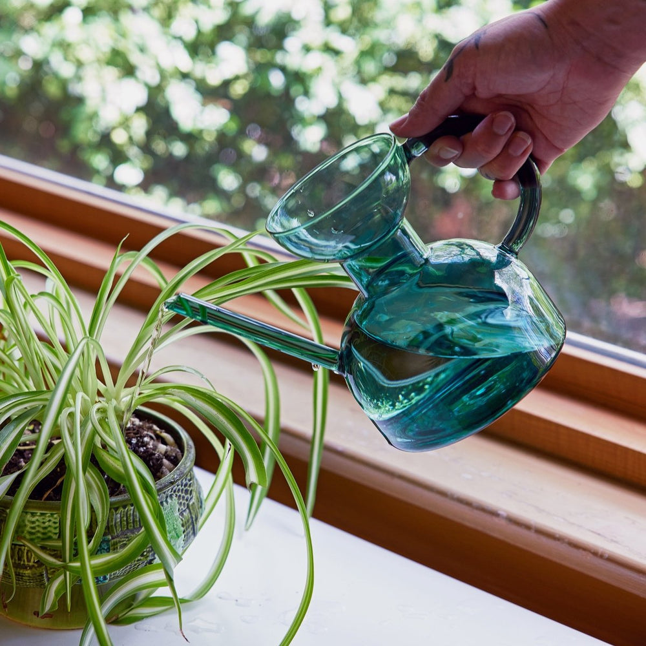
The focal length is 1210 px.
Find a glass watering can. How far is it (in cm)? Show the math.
Position in the image: (411, 296)
Edge pixels: (298, 183), (514, 402)
Apparent span = sqrt((514 - 298)**2 + (402 - 183)**2) = 308 px
Real span ~ 16.9 cm
Distance = focal length * real span / apparent span = 1210 * 16.9 / 308 = 66.4 cm
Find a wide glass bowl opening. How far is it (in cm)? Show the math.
Position in the image: (343, 201)
Edge pixels: (283, 245), (403, 159)
Apparent span = sqrt((403 - 283)**2 + (245 - 159)**2) = 148 px
Real span ~ 8.0 cm
Distance = focal length * real span / apparent span = 1210 * 8.0 / 148 = 65.4 cm
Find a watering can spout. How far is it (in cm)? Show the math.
Position in the image: (256, 331)
Edge pixels: (168, 300), (338, 362)
Apparent span = sqrt((338 - 168)**2 + (362 - 300)**2) = 181 px
Real span ~ 10.3 cm
Distance = focal length * real span / apparent span = 1210 * 10.3 / 181 = 68.9 cm
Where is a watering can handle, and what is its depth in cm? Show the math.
Position in the image: (521, 176)
Edge pixels: (437, 127), (535, 221)
Apparent span = sqrt((535 - 437)**2 + (221 - 127)**2) = 136 px
Real span ~ 7.8 cm
Distance = focal length * real span / apparent span = 1210 * 7.8 / 136 = 69.4 cm
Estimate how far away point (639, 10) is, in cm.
70.4
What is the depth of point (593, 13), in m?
0.716
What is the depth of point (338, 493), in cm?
92.9
